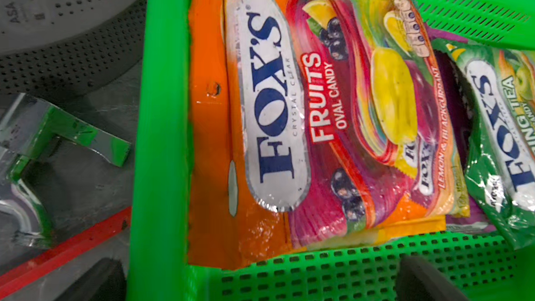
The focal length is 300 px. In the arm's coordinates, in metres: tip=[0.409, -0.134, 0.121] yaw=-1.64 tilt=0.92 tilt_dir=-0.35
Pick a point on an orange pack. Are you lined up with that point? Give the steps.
Orange pack: pixel (325, 155)
Spot straight below the gripper: (226, 269)
Error right in the picture ≈ 0.046 m
Error up in the picture ≈ 0.046 m
Picture right, in the arm's axes = (cos(yaw), sin(yaw)) = (cos(-1.64), sin(-1.64)) = (-0.069, -0.998)
Picture up, in the arm's axes = (-sin(yaw), cos(yaw)) = (0.998, -0.069)
Move = error right · picture right + error up · picture up = 0.046 · (-0.069, -0.998) + 0.046 · (0.998, -0.069) = (0.043, -0.049) m
Goal = tip + move = (0.409, -0.134) + (0.043, -0.049) = (0.452, -0.183) m
Length of the move = √(0.043² + (-0.049)²) = 0.065 m
Lined up (within 0.02 m)? 0.065 ≥ 0.02, so no
